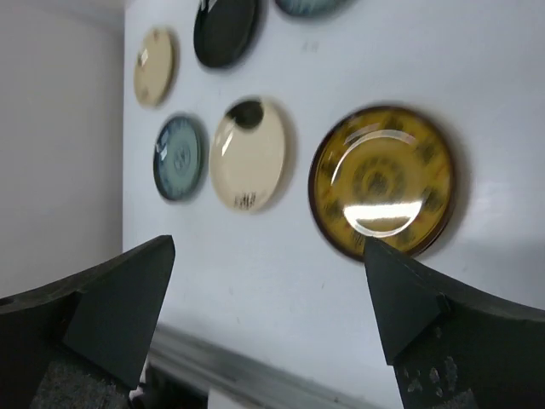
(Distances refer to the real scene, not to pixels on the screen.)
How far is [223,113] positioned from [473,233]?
371mm

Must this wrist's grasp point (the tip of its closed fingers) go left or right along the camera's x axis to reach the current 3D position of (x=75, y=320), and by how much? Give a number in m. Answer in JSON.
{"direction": "left", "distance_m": 0.044}

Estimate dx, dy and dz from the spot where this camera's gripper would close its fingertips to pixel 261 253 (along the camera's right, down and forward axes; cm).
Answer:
(-1.9, 4.7, 28.5)

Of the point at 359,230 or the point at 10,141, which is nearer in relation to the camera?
the point at 359,230

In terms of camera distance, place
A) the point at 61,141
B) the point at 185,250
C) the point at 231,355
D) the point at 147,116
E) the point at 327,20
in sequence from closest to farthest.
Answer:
the point at 327,20, the point at 231,355, the point at 185,250, the point at 147,116, the point at 61,141

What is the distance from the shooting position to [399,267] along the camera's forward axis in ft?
0.34

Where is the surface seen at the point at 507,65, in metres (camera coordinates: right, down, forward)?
(0.174, -0.105, 0.254)

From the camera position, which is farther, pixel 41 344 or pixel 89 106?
pixel 89 106

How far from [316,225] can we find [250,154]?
15.1 cm

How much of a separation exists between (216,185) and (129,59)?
18.69 inches

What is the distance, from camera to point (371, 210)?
12.87 inches

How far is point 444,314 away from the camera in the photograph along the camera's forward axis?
7.7 cm

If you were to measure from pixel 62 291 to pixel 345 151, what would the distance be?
299 mm

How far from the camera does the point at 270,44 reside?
0.44 metres

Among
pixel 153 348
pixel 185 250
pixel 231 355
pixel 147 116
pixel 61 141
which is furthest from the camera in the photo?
pixel 61 141

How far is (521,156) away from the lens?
9.66 inches

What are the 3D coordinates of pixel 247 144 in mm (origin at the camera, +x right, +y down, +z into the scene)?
(-45, -79, 460)

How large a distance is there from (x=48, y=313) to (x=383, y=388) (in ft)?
1.06

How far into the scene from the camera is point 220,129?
494 millimetres

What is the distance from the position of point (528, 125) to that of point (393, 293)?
214mm

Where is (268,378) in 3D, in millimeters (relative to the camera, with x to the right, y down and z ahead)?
(-15, 225, 423)

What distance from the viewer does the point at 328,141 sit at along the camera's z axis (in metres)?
0.35

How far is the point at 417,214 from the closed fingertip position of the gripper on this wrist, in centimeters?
19.3

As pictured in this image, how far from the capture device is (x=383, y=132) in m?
0.32

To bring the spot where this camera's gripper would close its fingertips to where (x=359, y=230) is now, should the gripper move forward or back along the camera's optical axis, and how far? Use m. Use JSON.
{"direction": "forward", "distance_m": 0.185}

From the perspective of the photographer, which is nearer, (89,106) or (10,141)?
(10,141)

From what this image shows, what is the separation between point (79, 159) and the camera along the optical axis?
29.54 inches
